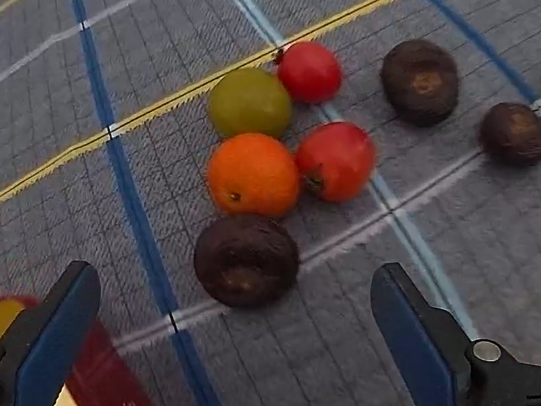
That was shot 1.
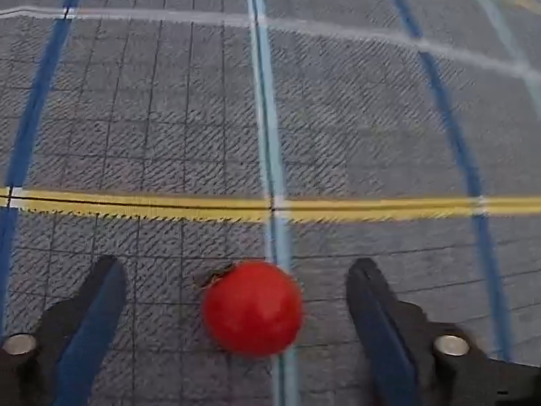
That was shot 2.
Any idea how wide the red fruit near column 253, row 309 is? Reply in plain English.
Maybe 3.2 centimetres.
